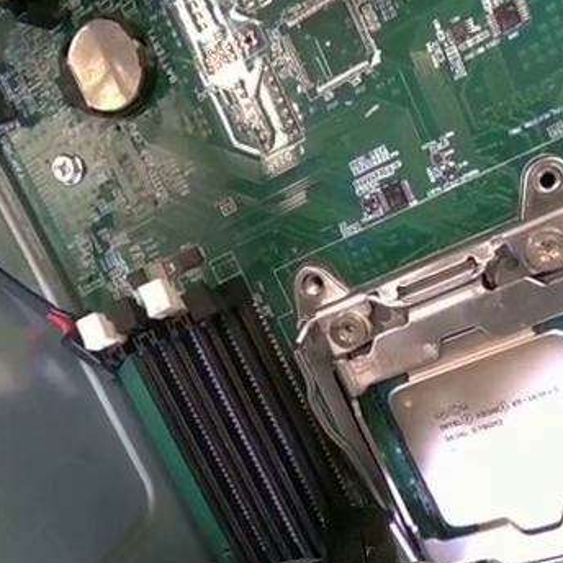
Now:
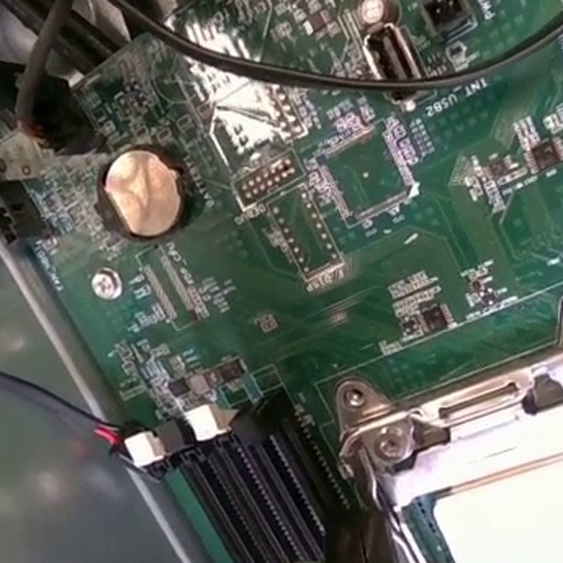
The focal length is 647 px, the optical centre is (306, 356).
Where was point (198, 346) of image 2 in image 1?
[158, 233]
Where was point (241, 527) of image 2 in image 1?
[196, 429]
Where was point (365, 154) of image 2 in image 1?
[328, 22]
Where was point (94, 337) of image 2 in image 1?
[53, 228]
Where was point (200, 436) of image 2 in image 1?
[152, 312]
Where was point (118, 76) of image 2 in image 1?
out of view
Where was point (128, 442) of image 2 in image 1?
[80, 325]
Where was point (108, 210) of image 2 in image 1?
[70, 83]
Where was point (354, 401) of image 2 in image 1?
[313, 290]
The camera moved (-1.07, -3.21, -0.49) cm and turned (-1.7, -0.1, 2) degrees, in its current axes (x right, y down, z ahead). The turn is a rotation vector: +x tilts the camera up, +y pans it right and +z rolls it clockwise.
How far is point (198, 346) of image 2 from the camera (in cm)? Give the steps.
In image 1: (158, 233)
Lens distortion: small
Without the rotation = (158, 233) rotated by (1.7, 0.1, -2) degrees = (154, 218)
Shift in y = 218 - 346 = -128 px
Pixels from centre = 218 - 356 = -138 px
Depth = (focal length * move down - pixels from centre * move ahead) / shift = (647 * (-3.21) - (-138) * (-0.49)) / (-128) = (-2076.87 - 67.62) / (-128) = -2144.49 / (-128) = 16.8 cm
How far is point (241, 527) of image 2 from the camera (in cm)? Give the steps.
In image 1: (196, 429)
Lens distortion: small
Without the rotation = (196, 429) rotated by (1.7, 0.1, -2) degrees = (200, 413)
Shift in y = 413 - 527 = -114 px
Pixels from centre = 413 - 356 = 57 px
Depth = (focal length * move down - pixels from centre * move ahead) / shift = (647 * (-3.21) - 57 * (-0.49)) / (-114) = (-2076.87 - (-27.93)) / (-114) = -2048.94 / (-114) = 18.0 cm
